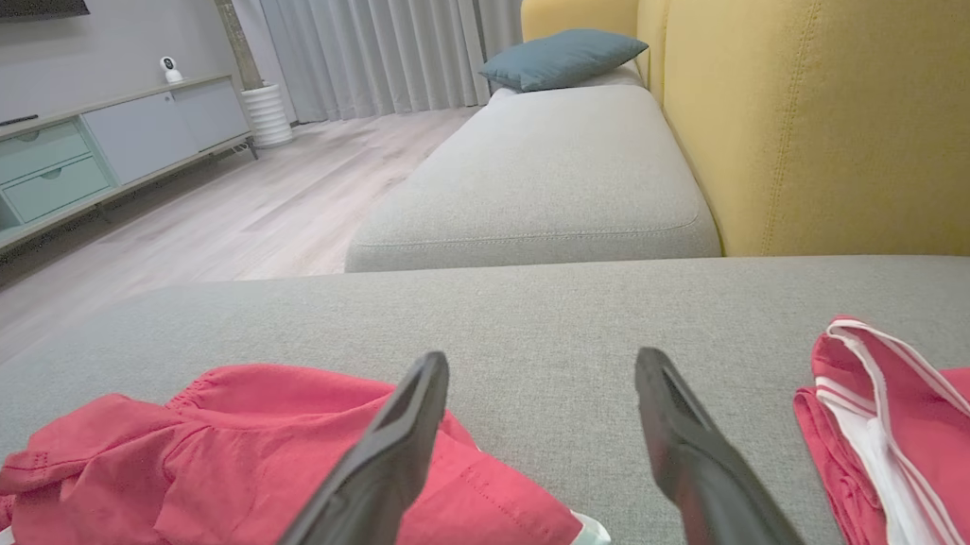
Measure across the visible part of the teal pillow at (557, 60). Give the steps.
True span ≈ 52.3 cm
Endpoints: (490, 80), (634, 38)
Span in pixels = sqrt((634 - 490)^2 + (80 - 38)^2) = 150 px
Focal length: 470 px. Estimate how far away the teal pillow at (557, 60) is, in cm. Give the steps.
Distance from the camera = focal length * true span / span in pixels = 470 * 52.3 / 150 = 163.9 cm
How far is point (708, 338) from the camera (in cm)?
33.2
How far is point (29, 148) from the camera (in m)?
1.684
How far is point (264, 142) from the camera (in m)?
3.070
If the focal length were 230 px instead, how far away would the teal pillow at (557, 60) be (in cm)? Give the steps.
Distance from the camera = focal length * true span / span in pixels = 230 * 52.3 / 150 = 80.2 cm
